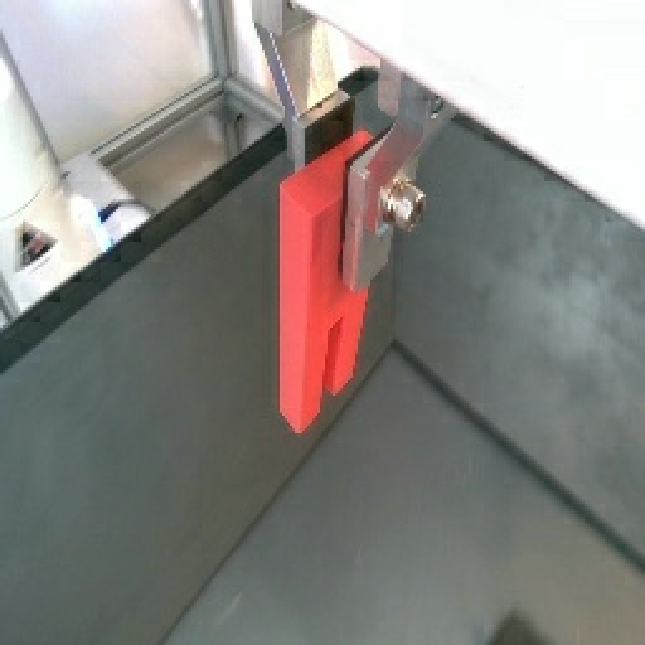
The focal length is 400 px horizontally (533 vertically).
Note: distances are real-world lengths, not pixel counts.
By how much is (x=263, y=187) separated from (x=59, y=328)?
197 mm

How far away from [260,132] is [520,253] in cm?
62.6

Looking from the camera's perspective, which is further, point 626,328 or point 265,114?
point 265,114

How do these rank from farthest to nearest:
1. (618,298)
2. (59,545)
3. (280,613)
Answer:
(618,298) > (280,613) > (59,545)

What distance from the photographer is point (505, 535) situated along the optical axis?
1.245ft

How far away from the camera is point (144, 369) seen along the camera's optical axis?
326 mm

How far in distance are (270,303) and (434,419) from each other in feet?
0.677

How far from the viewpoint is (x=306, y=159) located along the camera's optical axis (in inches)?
5.02

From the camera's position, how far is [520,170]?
41.7cm

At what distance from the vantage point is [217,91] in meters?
0.832

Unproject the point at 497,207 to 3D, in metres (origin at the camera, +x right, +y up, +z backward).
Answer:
(0.199, 0.096, -0.427)

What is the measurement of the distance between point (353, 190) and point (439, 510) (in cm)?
34.1

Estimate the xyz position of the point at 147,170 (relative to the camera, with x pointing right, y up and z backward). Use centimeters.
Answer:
(-37.6, 26.2, -88.1)

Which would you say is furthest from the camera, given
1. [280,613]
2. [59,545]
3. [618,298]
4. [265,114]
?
[265,114]

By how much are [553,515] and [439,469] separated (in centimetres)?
11.2

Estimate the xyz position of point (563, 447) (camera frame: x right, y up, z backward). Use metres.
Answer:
(0.248, -0.091, -0.390)

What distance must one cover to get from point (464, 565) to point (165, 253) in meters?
0.345

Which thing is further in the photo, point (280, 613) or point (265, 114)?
point (265, 114)

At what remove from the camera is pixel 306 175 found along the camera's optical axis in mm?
126

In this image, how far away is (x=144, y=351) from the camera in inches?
12.82

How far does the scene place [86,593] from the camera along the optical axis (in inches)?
11.91

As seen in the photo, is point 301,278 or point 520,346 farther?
point 520,346

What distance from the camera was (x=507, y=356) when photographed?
0.416 meters
